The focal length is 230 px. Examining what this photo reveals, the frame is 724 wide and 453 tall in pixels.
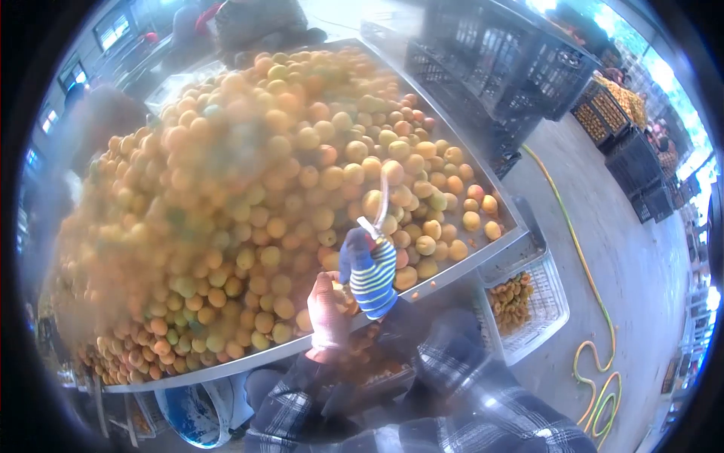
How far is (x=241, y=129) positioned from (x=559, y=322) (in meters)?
1.052

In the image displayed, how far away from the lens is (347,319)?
13.75 inches

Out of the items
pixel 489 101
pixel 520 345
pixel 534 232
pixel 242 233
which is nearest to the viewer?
pixel 242 233

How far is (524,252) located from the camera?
0.671 metres

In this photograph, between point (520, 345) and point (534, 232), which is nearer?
point (520, 345)

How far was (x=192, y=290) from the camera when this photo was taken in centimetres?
36.5

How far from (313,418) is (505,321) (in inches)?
29.69

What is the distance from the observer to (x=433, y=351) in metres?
0.296

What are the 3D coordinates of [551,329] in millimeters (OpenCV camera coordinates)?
(617, 326, 572)

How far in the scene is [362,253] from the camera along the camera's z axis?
0.278 meters

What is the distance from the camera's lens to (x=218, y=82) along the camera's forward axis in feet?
1.214

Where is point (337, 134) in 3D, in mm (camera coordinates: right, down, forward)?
(-69, -200, 431)

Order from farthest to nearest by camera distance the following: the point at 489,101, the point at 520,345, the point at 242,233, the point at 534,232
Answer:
the point at 534,232 → the point at 520,345 → the point at 489,101 → the point at 242,233

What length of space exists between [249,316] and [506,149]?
98.9 centimetres

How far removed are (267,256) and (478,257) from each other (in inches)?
17.09

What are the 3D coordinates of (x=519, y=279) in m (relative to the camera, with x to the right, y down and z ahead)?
(0.563, 0.172, 0.747)

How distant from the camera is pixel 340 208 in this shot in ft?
1.420

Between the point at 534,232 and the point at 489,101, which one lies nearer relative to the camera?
the point at 489,101

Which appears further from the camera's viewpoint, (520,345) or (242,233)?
(520,345)

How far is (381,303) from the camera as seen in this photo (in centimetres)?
30.2

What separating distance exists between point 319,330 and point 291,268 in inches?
6.42

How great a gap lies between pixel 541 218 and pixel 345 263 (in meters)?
1.213

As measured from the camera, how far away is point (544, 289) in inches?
26.86
